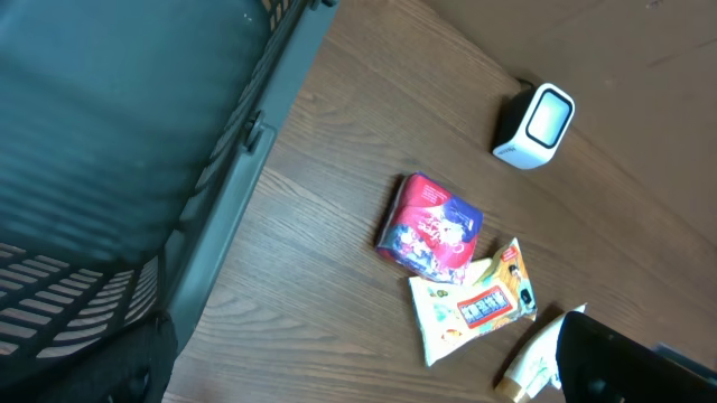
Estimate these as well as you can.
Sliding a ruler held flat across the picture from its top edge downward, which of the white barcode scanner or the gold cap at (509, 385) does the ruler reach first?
The white barcode scanner
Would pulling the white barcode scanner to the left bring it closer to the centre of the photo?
Yes
